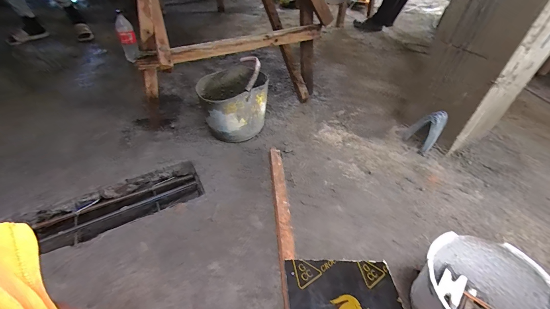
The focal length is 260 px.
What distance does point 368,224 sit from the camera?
942 mm

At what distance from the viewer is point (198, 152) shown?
1124 millimetres

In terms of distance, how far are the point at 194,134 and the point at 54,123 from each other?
2.004ft

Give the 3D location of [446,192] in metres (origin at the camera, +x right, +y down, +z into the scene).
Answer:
(0.661, 0.147, 1.021)

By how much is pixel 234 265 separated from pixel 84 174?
717 mm

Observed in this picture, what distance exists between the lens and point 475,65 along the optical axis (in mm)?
965

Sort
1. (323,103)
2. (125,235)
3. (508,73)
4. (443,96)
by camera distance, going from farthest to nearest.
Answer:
(323,103) > (443,96) > (508,73) > (125,235)

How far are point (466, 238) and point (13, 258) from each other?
85.2 cm

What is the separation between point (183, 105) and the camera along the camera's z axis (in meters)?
1.326

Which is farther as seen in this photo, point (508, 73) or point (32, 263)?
point (508, 73)

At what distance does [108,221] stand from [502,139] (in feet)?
5.768

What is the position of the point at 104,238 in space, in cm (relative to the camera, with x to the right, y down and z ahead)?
(-52.0, 25.4, 79.3)

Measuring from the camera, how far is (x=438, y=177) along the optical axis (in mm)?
1074

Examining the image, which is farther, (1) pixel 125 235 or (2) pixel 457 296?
(1) pixel 125 235

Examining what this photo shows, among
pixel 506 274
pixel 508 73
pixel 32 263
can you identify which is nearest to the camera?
pixel 32 263

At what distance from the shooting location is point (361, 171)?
1090mm

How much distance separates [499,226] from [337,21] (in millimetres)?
2101

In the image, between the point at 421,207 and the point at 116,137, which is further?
the point at 116,137

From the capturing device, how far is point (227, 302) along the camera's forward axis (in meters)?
0.708

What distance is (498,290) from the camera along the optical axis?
0.695 metres

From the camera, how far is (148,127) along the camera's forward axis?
1240 millimetres

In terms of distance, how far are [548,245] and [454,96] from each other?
23.27 inches

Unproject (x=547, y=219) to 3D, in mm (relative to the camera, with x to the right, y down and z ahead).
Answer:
(975, 232, 951)
